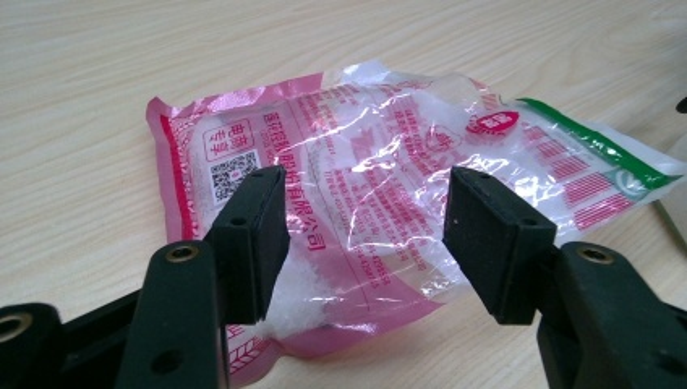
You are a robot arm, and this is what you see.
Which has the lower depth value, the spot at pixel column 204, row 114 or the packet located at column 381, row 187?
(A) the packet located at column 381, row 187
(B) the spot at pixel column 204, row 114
(A) the packet located at column 381, row 187

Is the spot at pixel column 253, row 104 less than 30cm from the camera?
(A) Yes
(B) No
(A) Yes

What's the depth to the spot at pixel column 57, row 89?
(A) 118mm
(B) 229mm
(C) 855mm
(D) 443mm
(B) 229mm

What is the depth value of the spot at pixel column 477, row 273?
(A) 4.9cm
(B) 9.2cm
(B) 9.2cm

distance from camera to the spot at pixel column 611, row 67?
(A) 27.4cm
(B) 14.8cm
(A) 27.4cm

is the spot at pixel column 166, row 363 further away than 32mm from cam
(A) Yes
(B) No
(A) Yes

